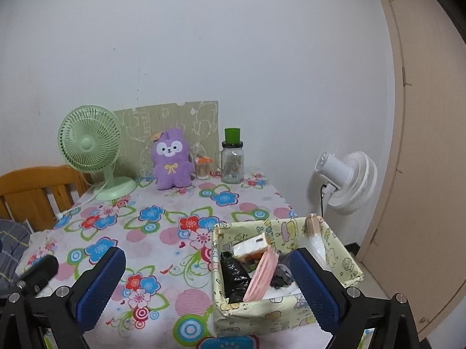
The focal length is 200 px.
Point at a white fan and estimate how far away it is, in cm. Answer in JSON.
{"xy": [348, 181], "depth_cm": 66.5}
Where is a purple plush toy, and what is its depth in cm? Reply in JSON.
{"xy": [173, 160], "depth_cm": 65.8}
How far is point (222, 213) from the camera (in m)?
0.525
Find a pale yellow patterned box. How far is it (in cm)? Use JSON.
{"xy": [283, 307], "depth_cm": 17.6}
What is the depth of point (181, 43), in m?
0.578
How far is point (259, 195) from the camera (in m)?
0.603
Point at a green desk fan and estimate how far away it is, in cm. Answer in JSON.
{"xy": [92, 151], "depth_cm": 50.8}
